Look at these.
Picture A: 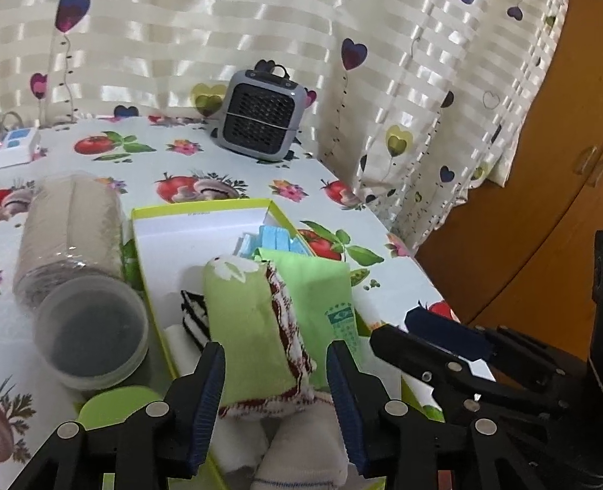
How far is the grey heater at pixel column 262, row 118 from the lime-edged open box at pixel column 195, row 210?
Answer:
approximately 0.215 meters
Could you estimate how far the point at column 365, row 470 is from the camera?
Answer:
approximately 0.060 meters
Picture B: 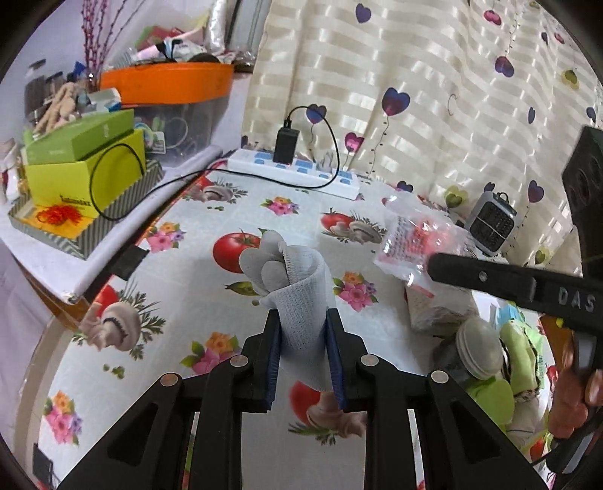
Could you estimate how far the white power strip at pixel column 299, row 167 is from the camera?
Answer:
approximately 0.425 meters
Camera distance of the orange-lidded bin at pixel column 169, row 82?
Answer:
approximately 0.260 meters
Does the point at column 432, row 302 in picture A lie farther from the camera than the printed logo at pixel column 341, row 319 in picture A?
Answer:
yes
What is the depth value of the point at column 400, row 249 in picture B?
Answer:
approximately 0.129 meters
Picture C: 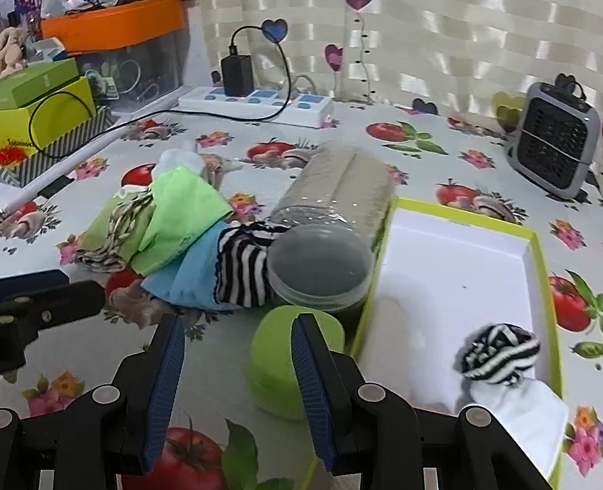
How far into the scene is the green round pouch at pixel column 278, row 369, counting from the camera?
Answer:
approximately 0.178 meters
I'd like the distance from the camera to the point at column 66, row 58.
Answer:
approximately 0.536 meters
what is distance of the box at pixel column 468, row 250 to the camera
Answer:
approximately 0.326 meters
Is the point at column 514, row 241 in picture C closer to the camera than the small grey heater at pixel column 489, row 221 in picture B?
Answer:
yes
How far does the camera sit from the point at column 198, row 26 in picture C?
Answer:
approximately 0.623 meters
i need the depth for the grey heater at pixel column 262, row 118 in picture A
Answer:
approximately 0.429 meters
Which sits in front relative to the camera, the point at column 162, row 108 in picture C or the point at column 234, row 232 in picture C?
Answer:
the point at column 234, row 232 in picture C
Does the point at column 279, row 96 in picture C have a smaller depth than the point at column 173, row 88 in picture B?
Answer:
no
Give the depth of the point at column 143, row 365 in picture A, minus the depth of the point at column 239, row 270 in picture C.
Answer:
-0.081 meters
